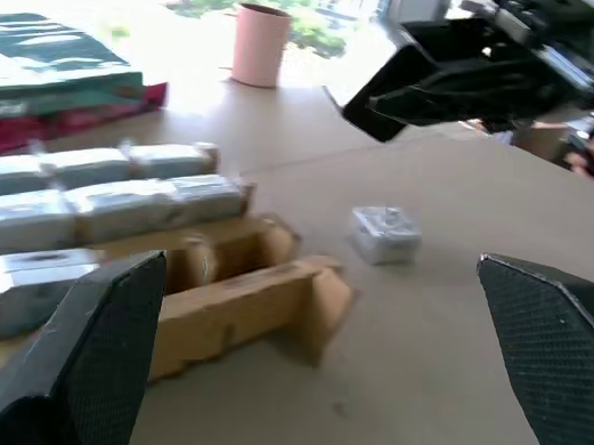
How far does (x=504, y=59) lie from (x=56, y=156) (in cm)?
22.7

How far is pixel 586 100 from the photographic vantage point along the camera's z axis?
0.19 meters

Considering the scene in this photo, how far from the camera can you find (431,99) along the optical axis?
18.7 cm

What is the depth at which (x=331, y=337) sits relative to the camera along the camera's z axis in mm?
205

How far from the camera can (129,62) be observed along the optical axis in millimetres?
384

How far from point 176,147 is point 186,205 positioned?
0.215 feet

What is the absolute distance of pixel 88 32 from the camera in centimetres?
40.8

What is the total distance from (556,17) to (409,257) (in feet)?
0.57

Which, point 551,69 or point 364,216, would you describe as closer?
point 551,69

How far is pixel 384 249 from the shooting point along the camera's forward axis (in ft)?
1.01

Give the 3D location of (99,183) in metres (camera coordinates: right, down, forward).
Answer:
(-0.108, -0.022, 0.241)

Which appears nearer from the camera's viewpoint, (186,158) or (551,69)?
(551,69)

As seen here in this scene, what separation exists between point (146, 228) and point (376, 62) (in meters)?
0.13

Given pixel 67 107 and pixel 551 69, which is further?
pixel 67 107

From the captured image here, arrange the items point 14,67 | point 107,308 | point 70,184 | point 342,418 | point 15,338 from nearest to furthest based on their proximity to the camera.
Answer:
1. point 107,308
2. point 15,338
3. point 342,418
4. point 70,184
5. point 14,67

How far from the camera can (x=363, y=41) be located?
200 millimetres

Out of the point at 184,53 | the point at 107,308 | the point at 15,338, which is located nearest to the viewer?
the point at 107,308

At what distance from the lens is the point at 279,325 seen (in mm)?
220

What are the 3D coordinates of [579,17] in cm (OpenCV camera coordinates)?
(11.6, -8.4, 18.9)

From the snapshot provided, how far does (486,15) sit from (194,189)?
163 millimetres

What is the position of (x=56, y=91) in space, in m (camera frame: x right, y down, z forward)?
(-0.178, -0.097, 0.324)

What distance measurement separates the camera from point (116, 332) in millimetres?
71

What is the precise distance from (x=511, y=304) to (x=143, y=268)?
73mm
